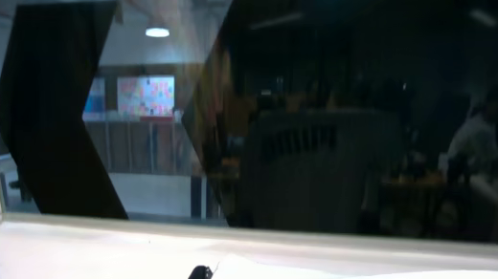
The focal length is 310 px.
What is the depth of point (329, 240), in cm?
58.8
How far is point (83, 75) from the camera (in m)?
0.613
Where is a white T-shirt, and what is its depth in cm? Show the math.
Location: (474, 142)
Endpoints: (457, 129), (494, 160)
Apparent size = √((494 − 457)² + (160 − 129)²) = 48 px
Actual size ≈ 8.3 cm
Depth = focal length × actual size / apparent size = 310 × 8.3 / 48 = 53.6 cm
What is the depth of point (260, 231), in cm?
61.5
